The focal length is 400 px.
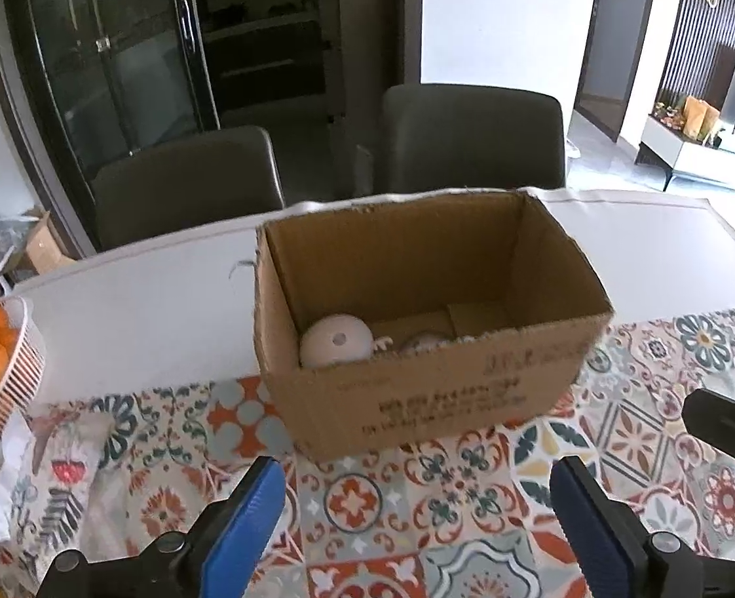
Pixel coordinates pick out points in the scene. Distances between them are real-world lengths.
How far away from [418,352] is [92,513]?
37.3 cm

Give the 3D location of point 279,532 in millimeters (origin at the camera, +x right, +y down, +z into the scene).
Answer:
(-79, 189, 289)

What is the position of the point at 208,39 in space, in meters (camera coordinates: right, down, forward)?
(-1.254, -2.004, 2.434)

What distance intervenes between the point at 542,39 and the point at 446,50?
13.69 inches

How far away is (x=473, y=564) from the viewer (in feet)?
0.840

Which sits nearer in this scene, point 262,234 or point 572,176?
point 262,234

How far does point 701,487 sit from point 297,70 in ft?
10.829

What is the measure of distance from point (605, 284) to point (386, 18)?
1271mm

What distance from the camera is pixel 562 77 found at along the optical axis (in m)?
1.201

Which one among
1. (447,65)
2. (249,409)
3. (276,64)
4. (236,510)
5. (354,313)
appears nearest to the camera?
(236,510)

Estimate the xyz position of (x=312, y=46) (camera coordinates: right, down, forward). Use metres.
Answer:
(-0.468, -1.931, 2.619)

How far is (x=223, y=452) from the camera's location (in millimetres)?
343

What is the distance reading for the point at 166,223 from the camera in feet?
2.080

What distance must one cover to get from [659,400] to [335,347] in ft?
1.116

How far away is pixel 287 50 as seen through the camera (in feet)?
8.602

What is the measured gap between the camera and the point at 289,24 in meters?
2.464

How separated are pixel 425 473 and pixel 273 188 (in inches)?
19.26

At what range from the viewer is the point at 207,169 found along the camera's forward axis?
1.984 feet

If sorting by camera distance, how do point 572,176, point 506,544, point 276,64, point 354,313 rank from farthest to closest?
point 276,64, point 572,176, point 354,313, point 506,544

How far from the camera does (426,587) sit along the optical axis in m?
0.248

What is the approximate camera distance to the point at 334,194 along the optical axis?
1903 millimetres

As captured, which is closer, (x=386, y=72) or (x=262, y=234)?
(x=262, y=234)
